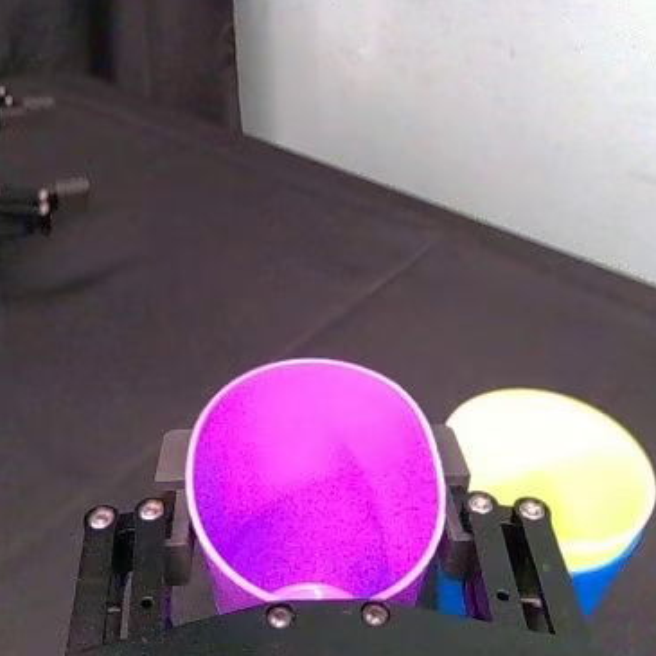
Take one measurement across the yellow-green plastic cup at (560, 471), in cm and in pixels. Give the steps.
Real size ≈ 6.5 cm
Edge pixels: (486, 391), (634, 551)
Size in pixels = sqrt((634 - 486)^2 + (551 - 391)^2) = 218 px
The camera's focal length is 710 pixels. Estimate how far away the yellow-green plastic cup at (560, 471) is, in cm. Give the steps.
Distance from the camera = focal length * real size / size in pixels = 710 * 6.5 / 218 = 21.2 cm
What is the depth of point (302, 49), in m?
0.950
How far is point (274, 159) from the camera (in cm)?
63.7
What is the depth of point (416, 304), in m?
0.447
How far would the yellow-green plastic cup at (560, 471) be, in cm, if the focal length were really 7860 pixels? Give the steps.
Distance from the camera = focal length * real size / size in pixels = 7860 * 6.5 / 218 = 234.4 cm
